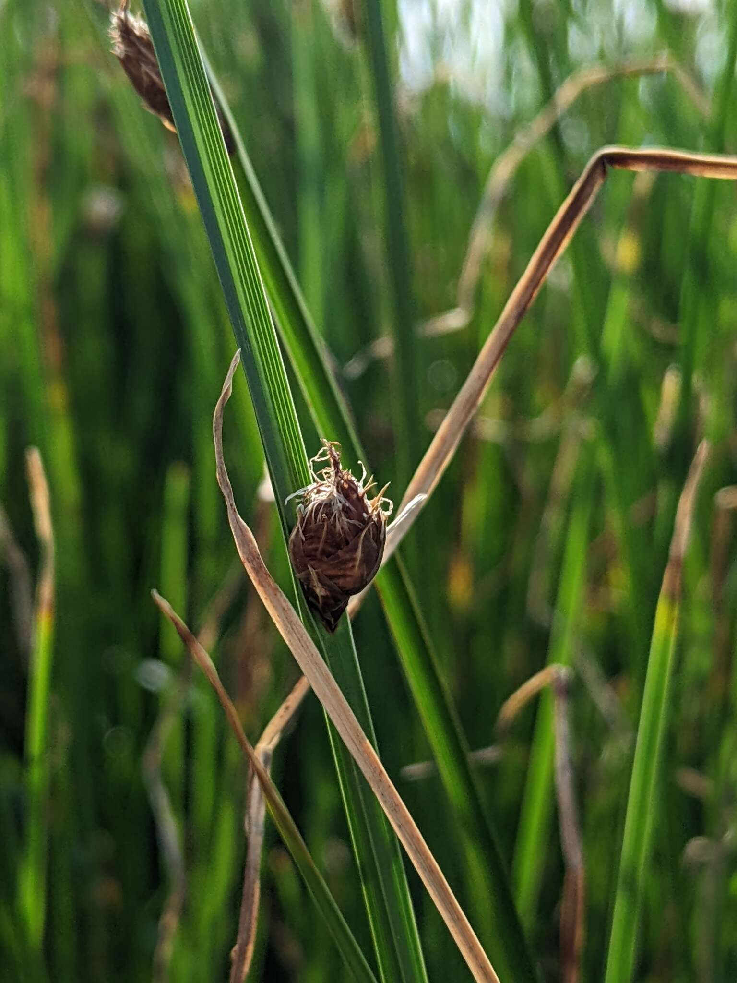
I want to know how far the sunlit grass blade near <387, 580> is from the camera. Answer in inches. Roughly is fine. 6
